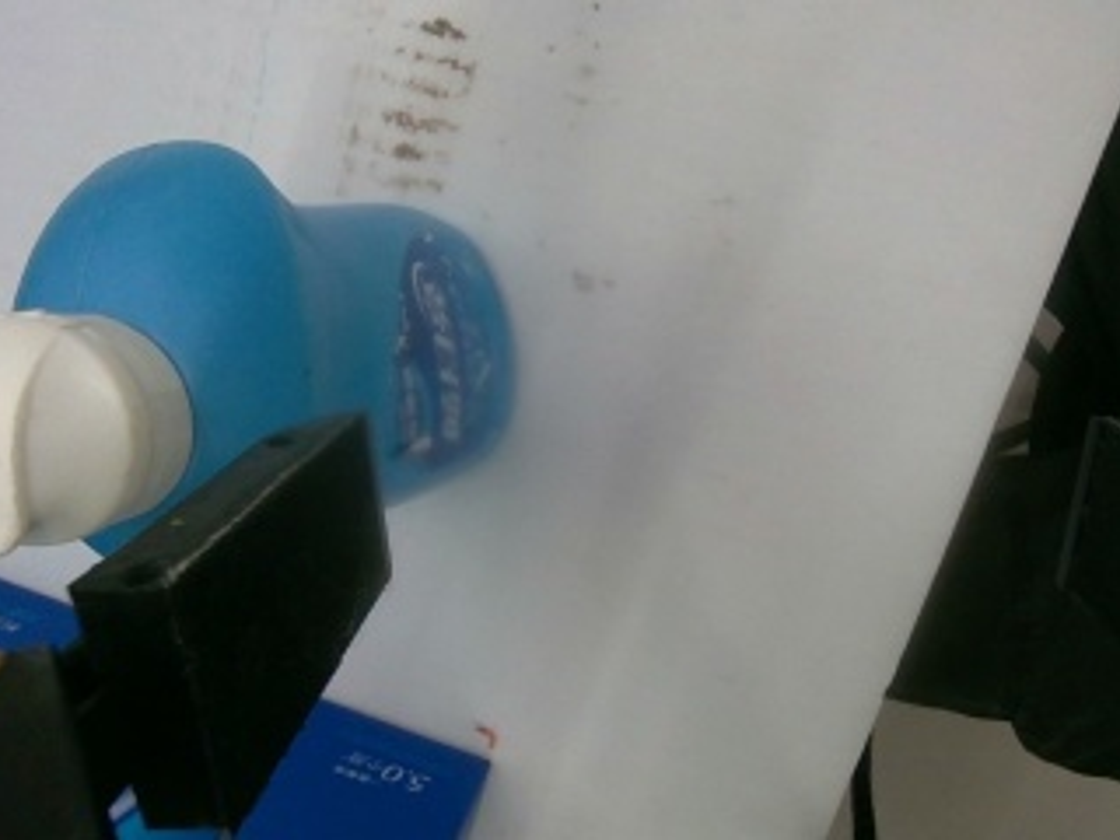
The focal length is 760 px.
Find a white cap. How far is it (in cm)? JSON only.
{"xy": [26, 428], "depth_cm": 9.8}
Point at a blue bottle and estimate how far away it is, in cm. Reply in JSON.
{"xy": [281, 351], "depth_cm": 13.2}
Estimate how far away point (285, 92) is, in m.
0.279
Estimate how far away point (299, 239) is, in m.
0.144
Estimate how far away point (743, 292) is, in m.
0.278
